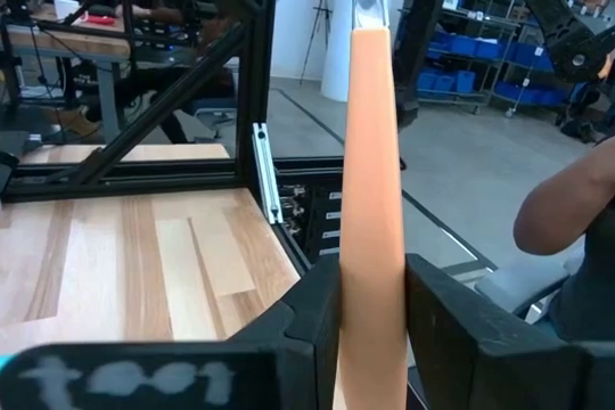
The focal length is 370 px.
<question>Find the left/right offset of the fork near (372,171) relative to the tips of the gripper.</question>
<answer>left 1 mm</answer>
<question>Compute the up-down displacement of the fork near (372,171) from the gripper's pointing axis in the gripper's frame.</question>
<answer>up 29 mm</answer>
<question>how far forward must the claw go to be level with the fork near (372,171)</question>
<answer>8 mm</answer>
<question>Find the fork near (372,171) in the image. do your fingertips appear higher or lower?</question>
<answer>lower</answer>
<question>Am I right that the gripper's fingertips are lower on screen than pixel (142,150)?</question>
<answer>yes</answer>
